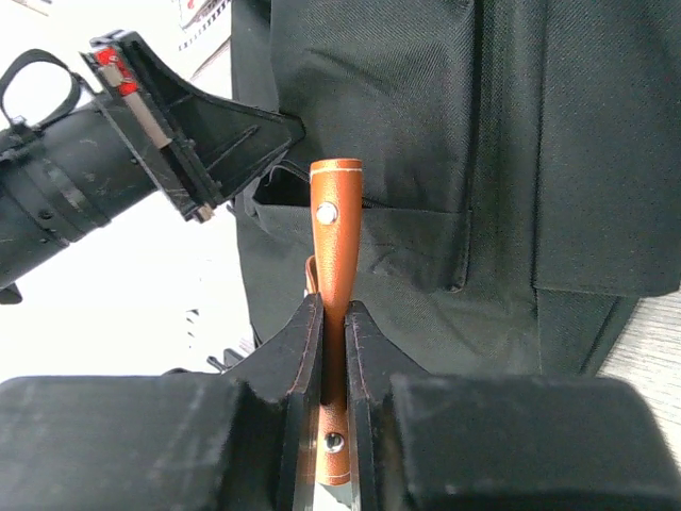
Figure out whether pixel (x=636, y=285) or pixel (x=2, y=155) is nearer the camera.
When pixel (x=2, y=155) and pixel (x=636, y=285) are compared by distance to the camera, the closer is pixel (x=636, y=285).
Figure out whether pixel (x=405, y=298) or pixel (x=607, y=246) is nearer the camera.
When pixel (x=607, y=246) and pixel (x=405, y=298) are compared by distance to the camera, the closer is pixel (x=607, y=246).
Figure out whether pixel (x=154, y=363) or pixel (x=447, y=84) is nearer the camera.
When pixel (x=447, y=84) and pixel (x=154, y=363) are compared by distance to the camera, the closer is pixel (x=447, y=84).
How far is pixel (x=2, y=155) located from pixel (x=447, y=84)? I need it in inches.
The distance from pixel (x=2, y=155) to pixel (x=447, y=84) is 8.0 in.
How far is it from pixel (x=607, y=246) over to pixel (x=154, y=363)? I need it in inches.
The distance from pixel (x=607, y=246) to pixel (x=154, y=363) is 32.4 in.
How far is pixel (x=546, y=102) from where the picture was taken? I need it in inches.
Seen from the camera, pixel (x=546, y=102) lies at a depth of 6.4 in.
